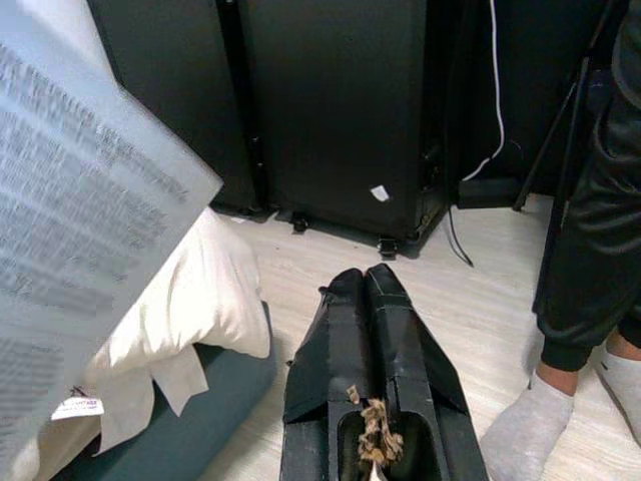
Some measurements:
The depth at point (153, 163) is 15.3 cm.
From where the picture was taken, point (405, 431) is about 6.2 cm away.
The camera sees point (494, 465) at a depth of 61.5 cm.
The camera is separated from point (607, 103) by 50.3 cm.
In the real scene, point (405, 431) and point (494, 465) are separated by 68.7 cm, point to point.
The distance from point (227, 322) to point (153, 163) is 33.0 cm.
